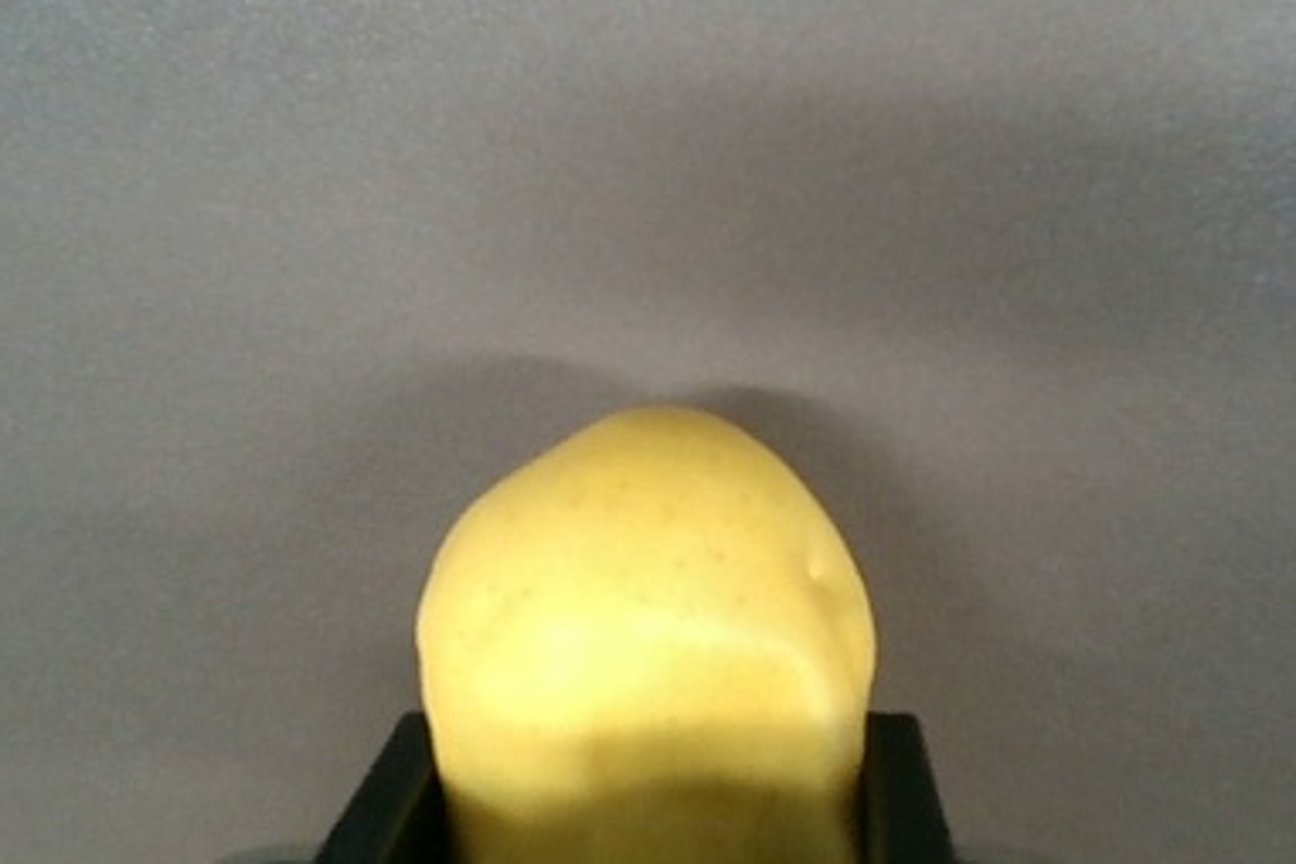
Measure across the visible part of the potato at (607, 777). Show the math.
True span ≈ 4.3 cm
Endpoints: (440, 777), (858, 777)
Span in pixels = 858 − 440 = 418 px
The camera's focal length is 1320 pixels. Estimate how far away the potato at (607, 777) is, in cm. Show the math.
Depth = focal length × true span / span in pixels = 1320 × 4.3 / 418 = 13.6 cm
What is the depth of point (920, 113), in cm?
15.7
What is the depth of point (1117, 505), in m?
0.168
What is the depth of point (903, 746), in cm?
15.0
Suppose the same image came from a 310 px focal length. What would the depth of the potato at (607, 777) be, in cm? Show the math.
Depth = focal length × true span / span in pixels = 310 × 4.3 / 418 = 3.2 cm
